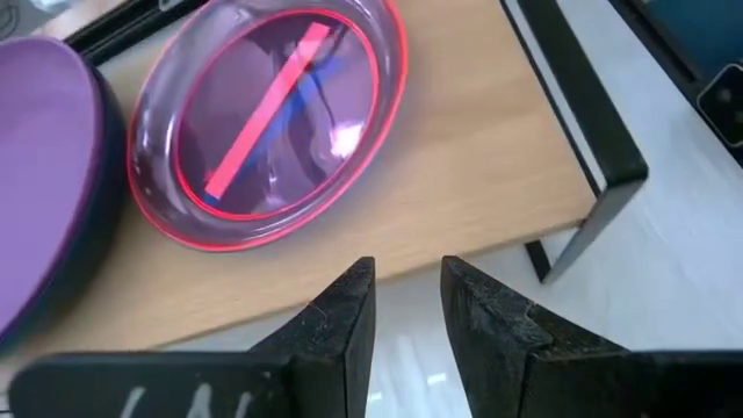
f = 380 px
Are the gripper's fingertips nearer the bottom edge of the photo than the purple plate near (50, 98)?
Yes.

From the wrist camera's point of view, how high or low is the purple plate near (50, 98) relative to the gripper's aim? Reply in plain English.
Approximately 4.4 cm up.

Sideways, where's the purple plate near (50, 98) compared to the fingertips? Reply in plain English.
21.4 cm to the left to line up with the purple plate near (50, 98).

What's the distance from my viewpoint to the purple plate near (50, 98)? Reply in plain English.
23.3 cm.

